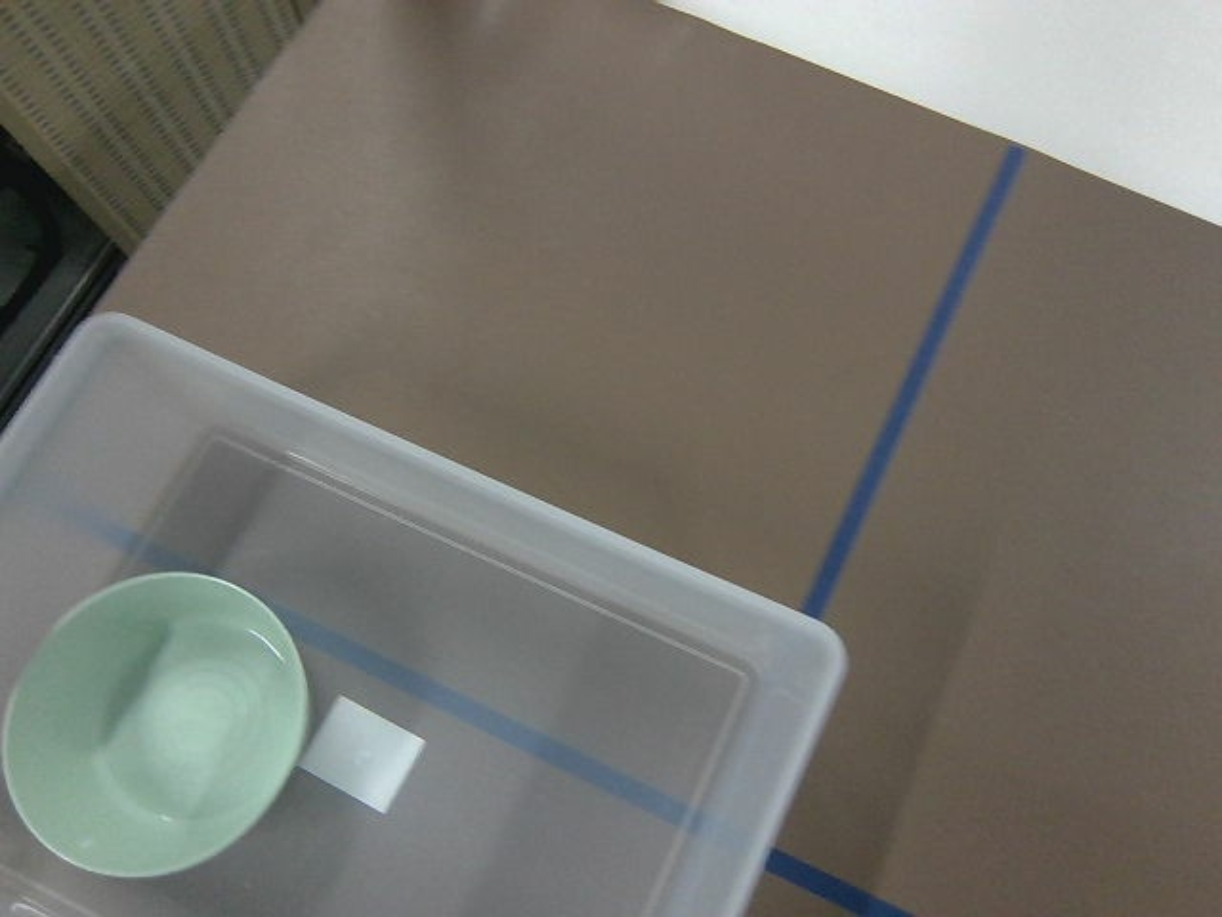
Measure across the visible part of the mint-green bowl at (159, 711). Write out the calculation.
Real size ≈ 12.6 cm
Opposite edges: (39, 648), (269, 801)
Size in the image = sqrt((269 - 39)^2 + (801 - 648)^2) = 276 px
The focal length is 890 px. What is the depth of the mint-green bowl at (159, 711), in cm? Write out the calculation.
Distance from the camera = focal length * real size / size in the image = 890 * 12.6 / 276 = 40.6 cm
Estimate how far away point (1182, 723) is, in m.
0.42
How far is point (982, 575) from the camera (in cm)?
43.7
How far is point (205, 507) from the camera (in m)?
0.44
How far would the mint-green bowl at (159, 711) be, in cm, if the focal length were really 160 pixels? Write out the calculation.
Distance from the camera = focal length * real size / size in the image = 160 * 12.6 / 276 = 7.3 cm
